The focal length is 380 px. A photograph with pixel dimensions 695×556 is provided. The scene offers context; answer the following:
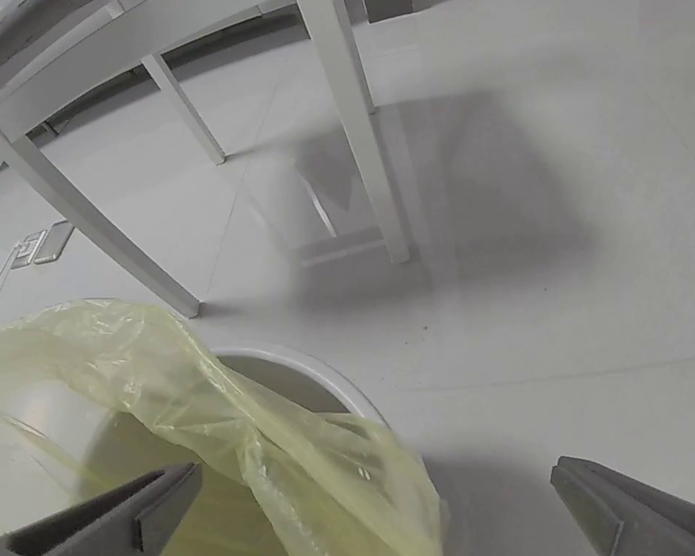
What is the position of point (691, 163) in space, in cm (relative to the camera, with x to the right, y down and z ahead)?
(52.7, -17.8, 43.8)

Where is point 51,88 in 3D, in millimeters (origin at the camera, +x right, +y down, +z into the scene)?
(-259, -163, 262)

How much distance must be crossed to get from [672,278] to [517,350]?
22.4 cm

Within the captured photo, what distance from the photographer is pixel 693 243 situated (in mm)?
381

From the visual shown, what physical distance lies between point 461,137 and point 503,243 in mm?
234

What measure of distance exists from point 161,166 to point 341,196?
54.4cm

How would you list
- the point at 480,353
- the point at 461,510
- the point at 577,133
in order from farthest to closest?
the point at 577,133
the point at 480,353
the point at 461,510

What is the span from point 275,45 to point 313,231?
0.84m

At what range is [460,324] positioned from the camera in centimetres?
43.6

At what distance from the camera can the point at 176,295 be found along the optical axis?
0.53 meters

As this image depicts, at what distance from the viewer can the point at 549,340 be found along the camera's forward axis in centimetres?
39.1

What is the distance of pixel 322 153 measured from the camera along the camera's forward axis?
694 mm

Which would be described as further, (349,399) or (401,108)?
(401,108)

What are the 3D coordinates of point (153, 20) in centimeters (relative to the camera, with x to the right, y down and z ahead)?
(-14.9, -19.3, 23.8)

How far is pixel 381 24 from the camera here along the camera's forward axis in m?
0.96

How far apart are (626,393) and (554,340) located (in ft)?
0.32

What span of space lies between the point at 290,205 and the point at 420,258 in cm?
25.6

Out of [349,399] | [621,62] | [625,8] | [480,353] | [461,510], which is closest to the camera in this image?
[349,399]

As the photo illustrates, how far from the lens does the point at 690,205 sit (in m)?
0.41

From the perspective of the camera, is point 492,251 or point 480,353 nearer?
point 480,353

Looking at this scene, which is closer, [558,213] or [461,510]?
[461,510]

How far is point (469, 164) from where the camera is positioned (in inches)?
22.33

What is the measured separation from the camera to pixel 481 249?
481 millimetres
